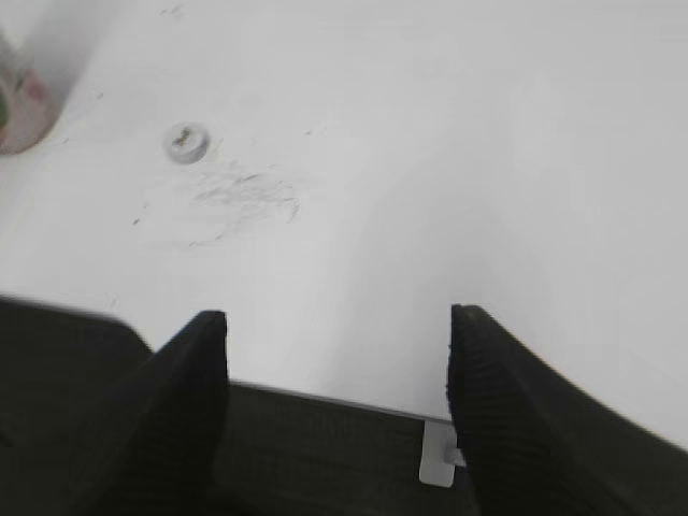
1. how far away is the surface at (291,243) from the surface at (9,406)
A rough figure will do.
roughly 1004 mm
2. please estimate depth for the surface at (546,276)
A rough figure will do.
roughly 358 mm
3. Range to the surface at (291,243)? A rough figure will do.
roughly 366 mm
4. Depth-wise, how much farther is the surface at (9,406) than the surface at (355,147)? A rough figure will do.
roughly 665 mm
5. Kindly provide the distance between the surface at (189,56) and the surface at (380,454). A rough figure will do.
roughly 875 mm
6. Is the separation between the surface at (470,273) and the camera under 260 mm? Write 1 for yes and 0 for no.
0
